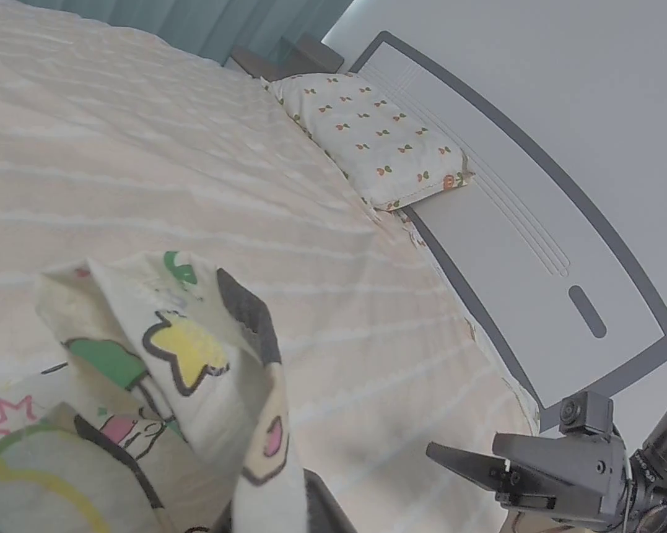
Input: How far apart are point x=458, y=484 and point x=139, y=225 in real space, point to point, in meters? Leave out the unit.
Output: 0.524
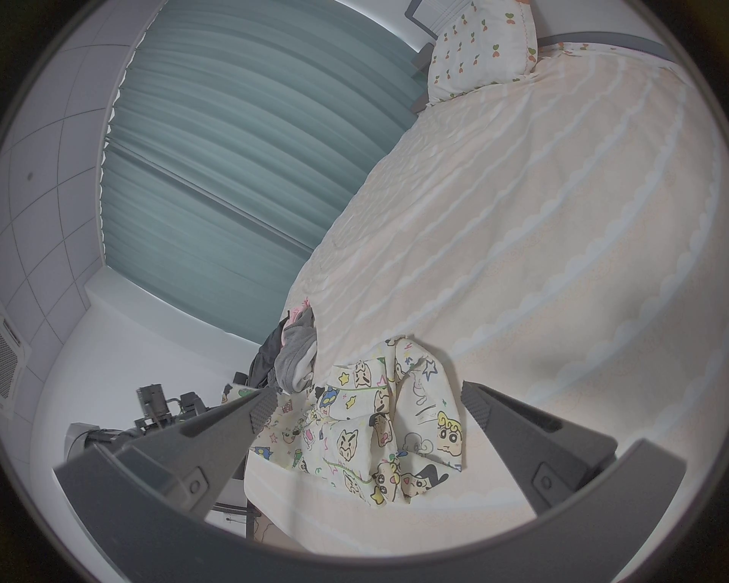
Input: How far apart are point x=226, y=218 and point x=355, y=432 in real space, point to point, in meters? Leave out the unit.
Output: 1.801
